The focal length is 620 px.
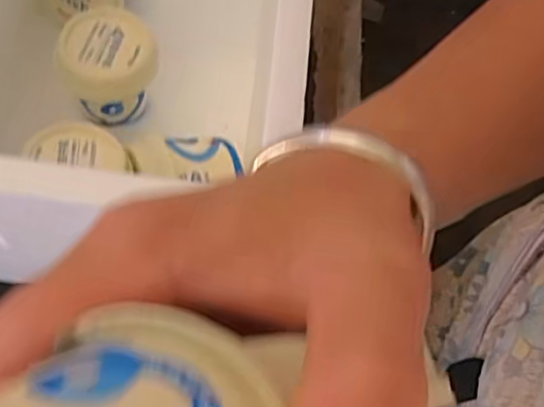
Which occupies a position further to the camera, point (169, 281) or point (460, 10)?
point (460, 10)

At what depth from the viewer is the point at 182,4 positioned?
58.0 centimetres

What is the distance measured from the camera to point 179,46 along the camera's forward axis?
23.98 inches

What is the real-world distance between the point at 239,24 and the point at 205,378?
52.7cm

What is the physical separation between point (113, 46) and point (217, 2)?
194 millimetres

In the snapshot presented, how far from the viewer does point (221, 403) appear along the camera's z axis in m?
0.109

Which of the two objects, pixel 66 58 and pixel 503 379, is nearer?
pixel 503 379

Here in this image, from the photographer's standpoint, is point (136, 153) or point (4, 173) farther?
point (136, 153)

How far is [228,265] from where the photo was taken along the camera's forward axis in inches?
5.52

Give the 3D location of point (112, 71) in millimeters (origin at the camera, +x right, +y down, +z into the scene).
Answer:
(-107, -88, 406)

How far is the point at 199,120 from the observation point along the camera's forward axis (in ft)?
2.145

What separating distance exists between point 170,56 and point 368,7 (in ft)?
3.694

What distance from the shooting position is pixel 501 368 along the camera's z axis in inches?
13.57

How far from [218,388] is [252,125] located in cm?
56.0

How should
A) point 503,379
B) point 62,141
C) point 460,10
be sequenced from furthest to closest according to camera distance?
1. point 460,10
2. point 62,141
3. point 503,379

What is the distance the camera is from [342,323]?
116 millimetres

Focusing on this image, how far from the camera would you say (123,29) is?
419 millimetres

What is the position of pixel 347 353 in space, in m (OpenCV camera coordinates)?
(0.013, 0.026, 0.109)

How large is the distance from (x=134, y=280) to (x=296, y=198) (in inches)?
1.75

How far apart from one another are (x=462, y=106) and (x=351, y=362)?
6.06 inches

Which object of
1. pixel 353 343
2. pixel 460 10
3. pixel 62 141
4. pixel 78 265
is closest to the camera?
pixel 353 343

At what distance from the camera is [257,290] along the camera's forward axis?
0.139 metres

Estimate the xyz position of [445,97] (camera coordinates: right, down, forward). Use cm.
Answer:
(6.3, -3.9, 23.6)
